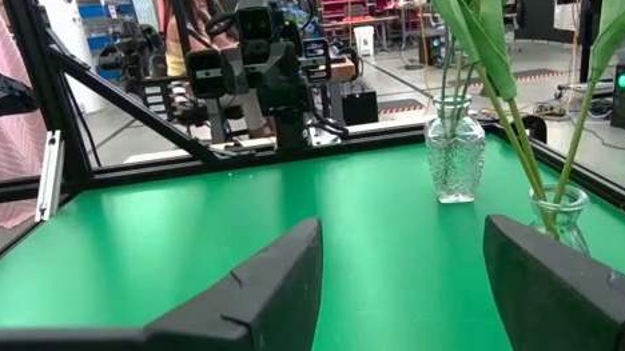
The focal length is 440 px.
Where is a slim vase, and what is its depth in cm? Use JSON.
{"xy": [453, 131], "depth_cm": 53.3}
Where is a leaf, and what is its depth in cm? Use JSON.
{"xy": [616, 31], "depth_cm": 28.9}
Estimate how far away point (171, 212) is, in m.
0.620
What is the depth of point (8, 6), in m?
0.660
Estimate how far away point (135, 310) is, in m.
0.416
